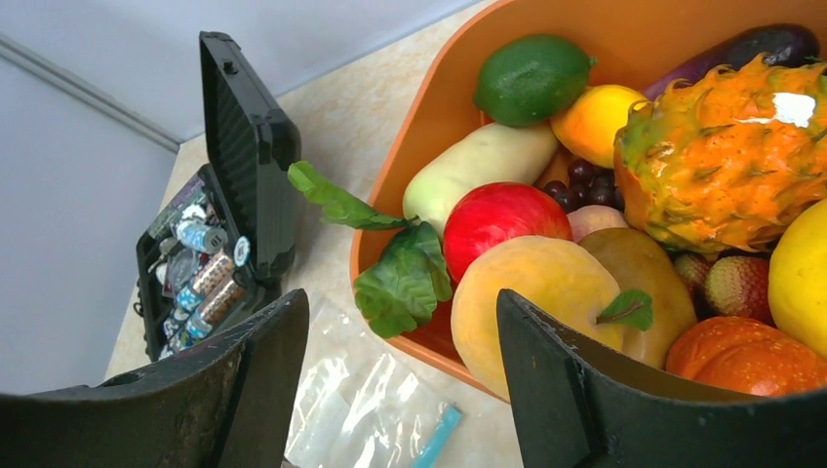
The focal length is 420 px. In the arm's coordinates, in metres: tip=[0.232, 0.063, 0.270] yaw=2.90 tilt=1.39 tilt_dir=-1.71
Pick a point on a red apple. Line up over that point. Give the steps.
Red apple: pixel (497, 219)
Going straight down, the gripper lands at: (462, 329)
Gap right in the image ≈ 0.009 m
Gap up in the image ≈ 0.070 m
Image right, in the arm's axes = (cos(yaw), sin(yaw)) = (cos(2.90), sin(2.90)) = (-0.971, 0.239)
Image up, in the arm's axes = (-sin(yaw), cos(yaw)) = (-0.239, -0.971)
Move = gap right × image right + gap up × image up = 0.009 × (-0.971, 0.239) + 0.070 × (-0.239, -0.971) = (-0.025, -0.066) m
Target = tip + move = (0.232, 0.063) + (-0.025, -0.066) = (0.207, -0.003) m
Distance to move = √((-0.025)² + (-0.066)²) = 0.071 m
Lined up before the move (within 0.02 m)? 0.071 ≥ 0.02, so no
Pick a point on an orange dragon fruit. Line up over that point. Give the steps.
Orange dragon fruit: pixel (731, 157)
Going straight down, the gripper lands at: (462, 329)
Gap right in the image ≈ 0.124 m
Gap up in the image ≈ 0.071 m
Image right, in the arm's axes = (cos(yaw), sin(yaw)) = (cos(2.90), sin(2.90)) = (-0.971, 0.239)
Image up, in the arm's axes = (-sin(yaw), cos(yaw)) = (-0.239, -0.971)
Move = gap right × image right + gap up × image up = 0.124 × (-0.971, 0.239) + 0.071 × (-0.239, -0.971) = (-0.137, -0.039) m
Target = tip + move = (0.232, 0.063) + (-0.137, -0.039) = (0.095, 0.024) m
Distance to move = √((-0.137)² + (-0.039)²) = 0.142 m
Lined up before the move (within 0.02 m)? 0.142 ≥ 0.02, so no
